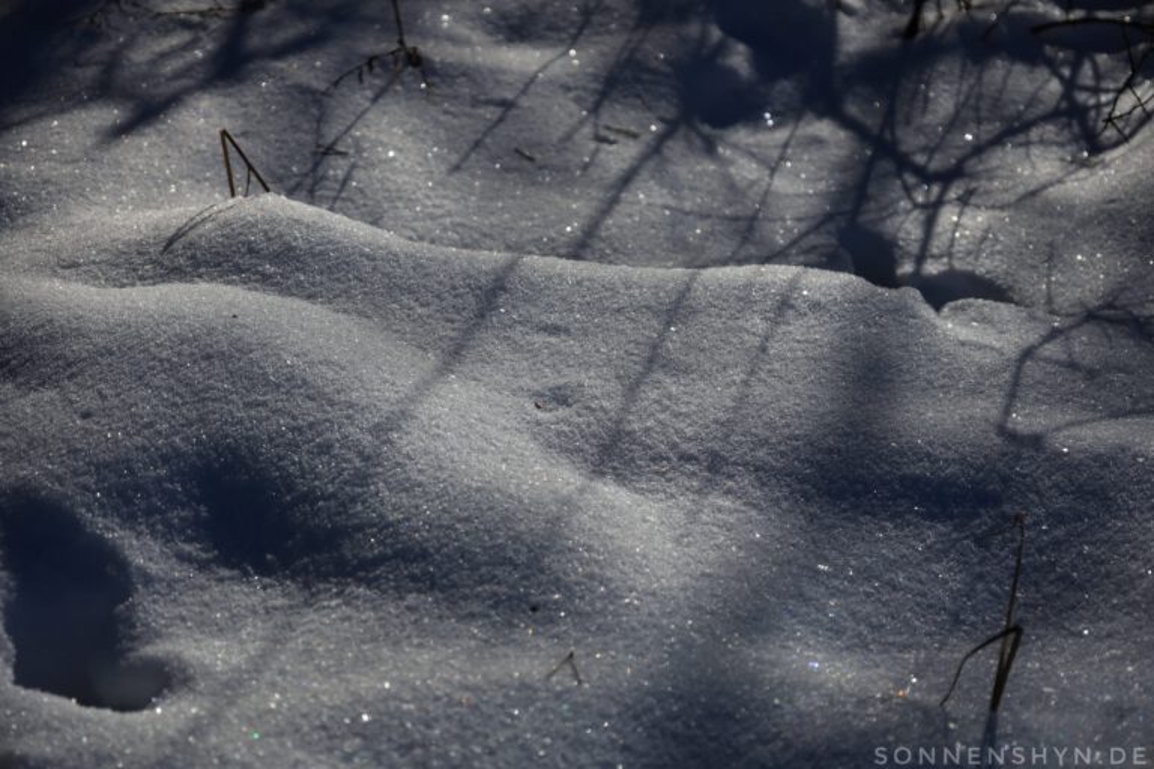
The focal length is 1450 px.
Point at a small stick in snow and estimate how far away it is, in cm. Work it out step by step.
Position in the image: (1002, 634)
Edges: (990, 711), (1025, 517)
Span in the image = √((1025 - 990)² + (711 - 517)²) = 197 px
Real span ≈ 15.0 cm
Distance from the camera = focal length × real span / span in the image = 1450 × 15.0 / 197 = 110.4 cm
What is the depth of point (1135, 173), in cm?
151.1
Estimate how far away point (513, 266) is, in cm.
138.1
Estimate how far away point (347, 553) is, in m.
1.14
